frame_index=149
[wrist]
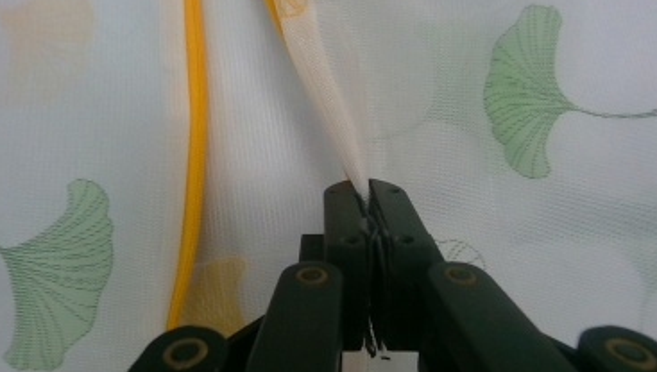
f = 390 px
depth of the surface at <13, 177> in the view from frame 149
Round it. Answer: 13 centimeters
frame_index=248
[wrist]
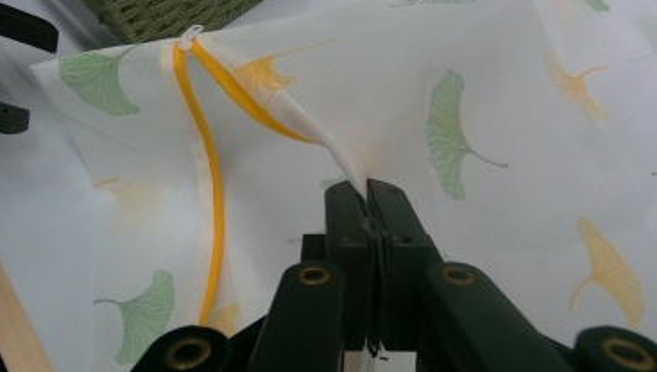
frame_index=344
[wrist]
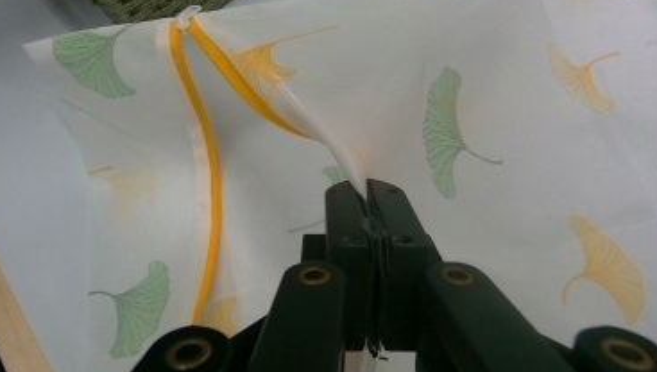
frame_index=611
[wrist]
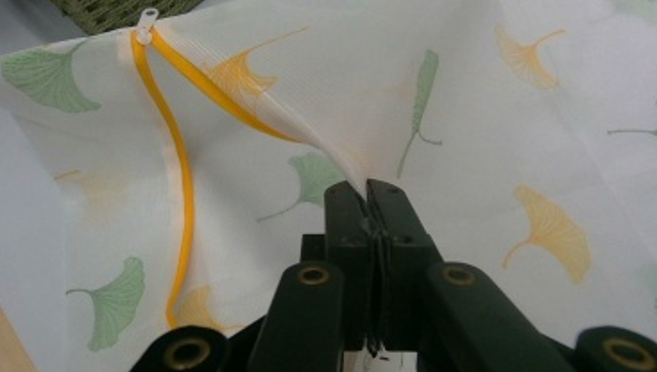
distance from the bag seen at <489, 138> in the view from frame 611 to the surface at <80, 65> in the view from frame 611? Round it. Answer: 25 centimeters
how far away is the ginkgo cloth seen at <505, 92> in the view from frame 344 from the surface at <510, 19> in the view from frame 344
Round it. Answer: 7 centimeters
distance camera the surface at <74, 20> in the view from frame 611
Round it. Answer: 33 centimeters
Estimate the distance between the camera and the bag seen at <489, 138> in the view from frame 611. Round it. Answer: 26 centimeters
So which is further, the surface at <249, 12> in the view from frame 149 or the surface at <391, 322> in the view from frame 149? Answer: the surface at <249, 12> in the view from frame 149
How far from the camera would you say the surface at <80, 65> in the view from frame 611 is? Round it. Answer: 22 centimeters
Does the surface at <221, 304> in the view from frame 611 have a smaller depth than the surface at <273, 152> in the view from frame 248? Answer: yes
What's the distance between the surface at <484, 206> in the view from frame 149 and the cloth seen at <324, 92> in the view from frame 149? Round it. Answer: 6 centimeters
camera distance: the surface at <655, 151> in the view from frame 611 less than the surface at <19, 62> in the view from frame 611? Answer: no
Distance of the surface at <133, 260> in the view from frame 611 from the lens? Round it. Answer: 24 centimeters
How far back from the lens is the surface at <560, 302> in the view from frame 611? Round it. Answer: 21 centimeters
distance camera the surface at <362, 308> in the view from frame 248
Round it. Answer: 8 centimeters
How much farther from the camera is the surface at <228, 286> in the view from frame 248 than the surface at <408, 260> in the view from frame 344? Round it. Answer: 16 centimeters
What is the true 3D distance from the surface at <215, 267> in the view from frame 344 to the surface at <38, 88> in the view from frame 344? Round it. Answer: 22 centimeters
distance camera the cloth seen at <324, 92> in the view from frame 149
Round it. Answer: 11 centimeters
